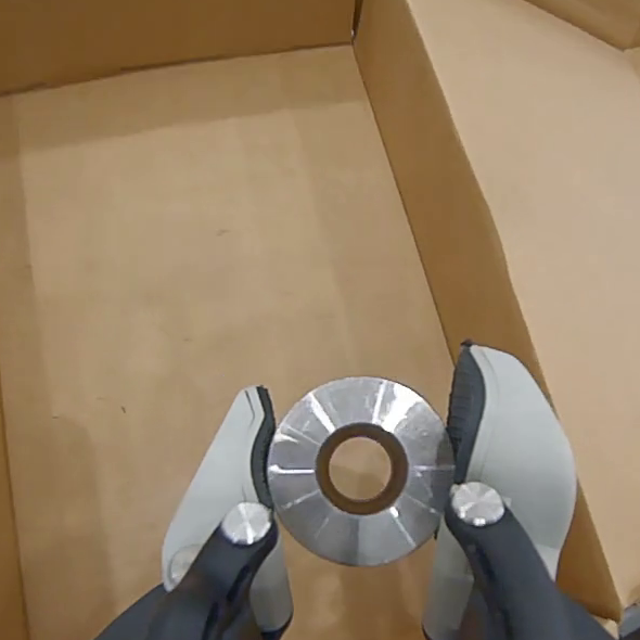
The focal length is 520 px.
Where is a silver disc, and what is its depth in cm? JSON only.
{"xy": [381, 528], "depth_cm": 10.9}
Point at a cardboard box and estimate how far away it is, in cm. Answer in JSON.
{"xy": [174, 170], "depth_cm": 26.2}
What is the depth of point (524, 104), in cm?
23.8
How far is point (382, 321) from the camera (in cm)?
25.3
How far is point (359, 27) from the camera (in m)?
0.279
